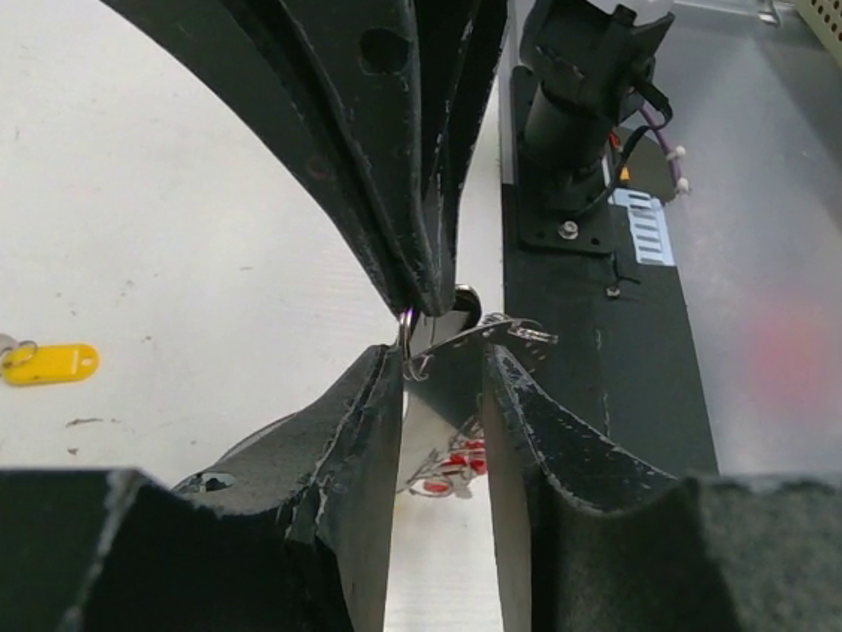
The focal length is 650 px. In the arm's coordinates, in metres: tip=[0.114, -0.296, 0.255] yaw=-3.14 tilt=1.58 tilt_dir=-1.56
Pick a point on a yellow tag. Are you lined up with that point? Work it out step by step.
Yellow tag: pixel (36, 363)
Spot straight below the gripper: (374, 608)
Offset right in the image ≈ -0.197 m
Offset up in the image ≈ 0.110 m
Image right, in the arm's axes = (cos(yaw), sin(yaw)) = (cos(-3.14), sin(-3.14)) = (-1.000, -0.002)
Image up, in the arm's axes = (-sin(yaw), cos(yaw)) = (0.002, -1.000)
Move = offset right * image right + offset up * image up = -0.197 * (-1.000, -0.002) + 0.110 * (0.002, -1.000) = (0.197, -0.110) m
New position = tip + move = (0.114, -0.296) + (0.197, -0.110) = (0.311, -0.406) m
Distance to move = sqrt(0.197^2 + (-0.110)^2) = 0.226 m
Lined up (within 0.02 m)? 0.226 >= 0.02, so no
